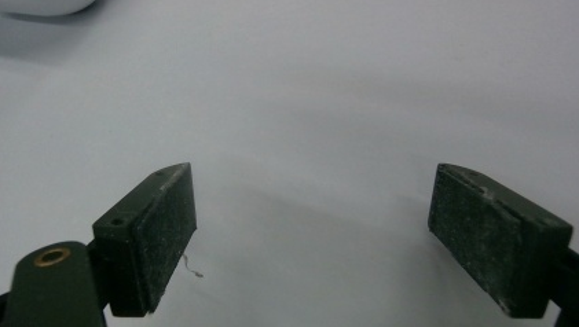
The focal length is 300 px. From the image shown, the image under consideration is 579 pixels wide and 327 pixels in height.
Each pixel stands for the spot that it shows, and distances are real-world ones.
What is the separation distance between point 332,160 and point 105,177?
108mm

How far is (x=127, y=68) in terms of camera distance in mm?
177

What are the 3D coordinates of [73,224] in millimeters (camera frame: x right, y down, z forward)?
(-98, 28, 134)

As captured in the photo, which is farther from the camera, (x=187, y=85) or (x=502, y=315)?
(x=187, y=85)

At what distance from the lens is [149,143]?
0.483 ft

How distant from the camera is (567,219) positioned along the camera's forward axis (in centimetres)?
10.0

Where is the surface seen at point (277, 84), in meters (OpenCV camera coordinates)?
(-0.006, -0.040, 0.149)

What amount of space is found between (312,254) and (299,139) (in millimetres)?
50

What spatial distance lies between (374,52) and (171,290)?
139 millimetres

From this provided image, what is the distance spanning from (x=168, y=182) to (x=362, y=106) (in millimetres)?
90

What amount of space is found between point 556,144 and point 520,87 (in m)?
0.028

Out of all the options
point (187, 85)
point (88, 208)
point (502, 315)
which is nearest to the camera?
point (502, 315)

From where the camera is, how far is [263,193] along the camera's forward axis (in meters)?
0.124

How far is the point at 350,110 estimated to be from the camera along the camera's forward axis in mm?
135

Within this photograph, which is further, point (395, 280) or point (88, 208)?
point (88, 208)

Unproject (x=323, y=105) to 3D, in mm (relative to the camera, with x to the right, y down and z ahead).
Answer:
(16, -27, 139)

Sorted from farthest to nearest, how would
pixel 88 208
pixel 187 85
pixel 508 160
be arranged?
1. pixel 187 85
2. pixel 88 208
3. pixel 508 160

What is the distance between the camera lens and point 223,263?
0.114 m

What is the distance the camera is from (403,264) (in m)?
0.103

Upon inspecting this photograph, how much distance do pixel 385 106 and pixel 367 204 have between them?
0.152 ft

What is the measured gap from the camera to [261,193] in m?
0.125

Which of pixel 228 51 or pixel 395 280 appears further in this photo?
pixel 228 51

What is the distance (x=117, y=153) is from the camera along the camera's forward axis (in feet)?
0.487
